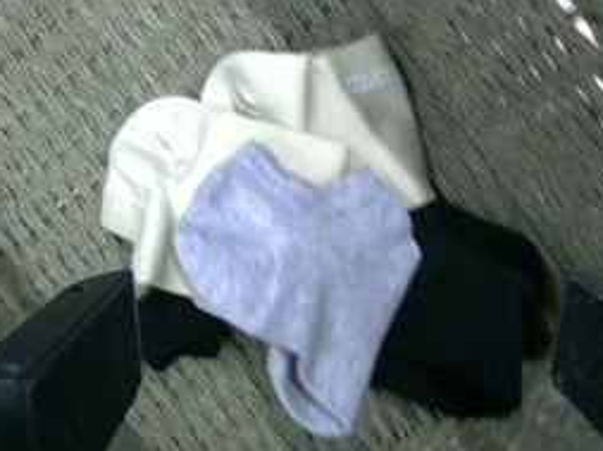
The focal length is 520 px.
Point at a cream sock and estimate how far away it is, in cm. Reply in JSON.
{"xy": [330, 91], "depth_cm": 22.2}
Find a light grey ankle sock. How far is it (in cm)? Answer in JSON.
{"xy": [296, 251], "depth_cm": 19.7}
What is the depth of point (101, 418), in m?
0.081
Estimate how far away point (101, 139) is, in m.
0.246
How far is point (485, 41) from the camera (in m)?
0.181
